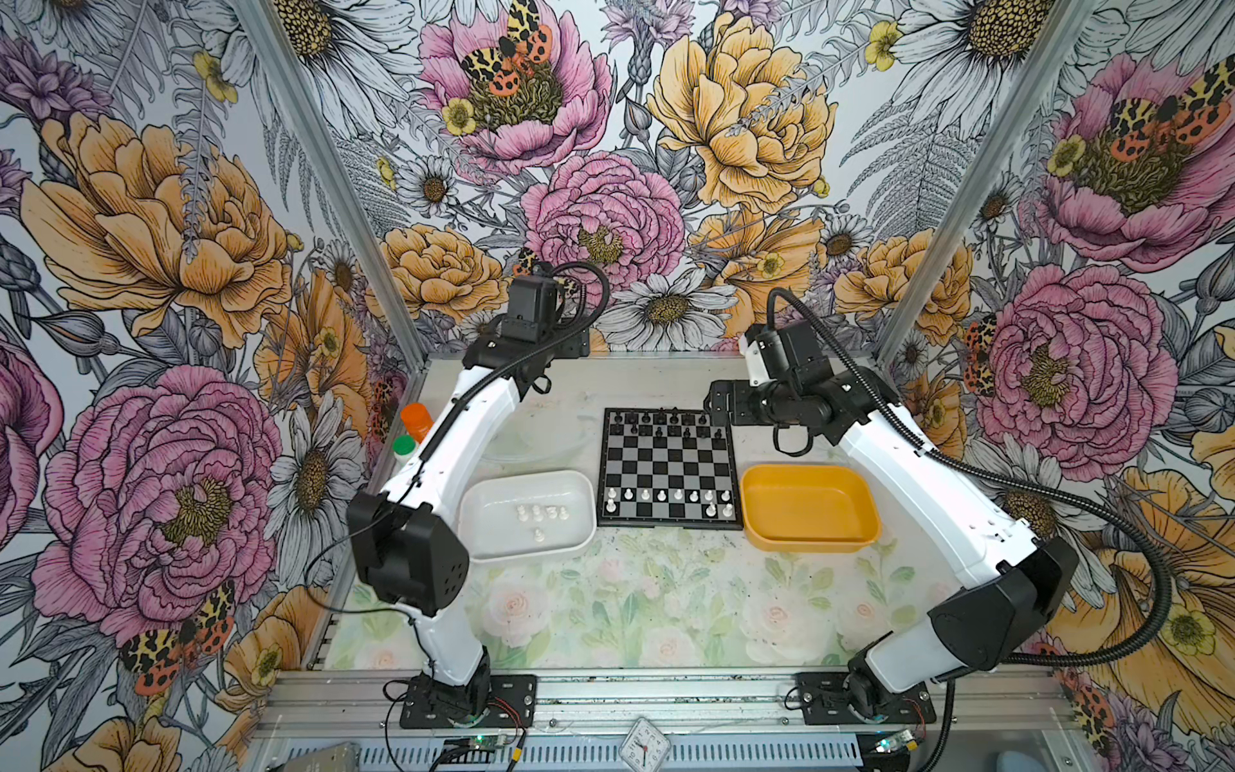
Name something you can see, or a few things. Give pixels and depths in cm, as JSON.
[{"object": "small white clock", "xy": [644, 748], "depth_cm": 69.5}]
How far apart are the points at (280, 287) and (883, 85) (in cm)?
106.1
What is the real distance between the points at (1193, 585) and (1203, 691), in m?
0.123
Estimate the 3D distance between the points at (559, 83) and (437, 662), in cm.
89.5
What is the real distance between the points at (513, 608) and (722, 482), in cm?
45.8
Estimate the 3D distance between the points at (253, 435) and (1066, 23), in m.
1.371
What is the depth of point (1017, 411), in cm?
85.8
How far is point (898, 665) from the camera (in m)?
0.604
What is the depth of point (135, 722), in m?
0.557
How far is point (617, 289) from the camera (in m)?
1.135
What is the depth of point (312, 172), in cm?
88.0
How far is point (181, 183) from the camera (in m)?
0.619
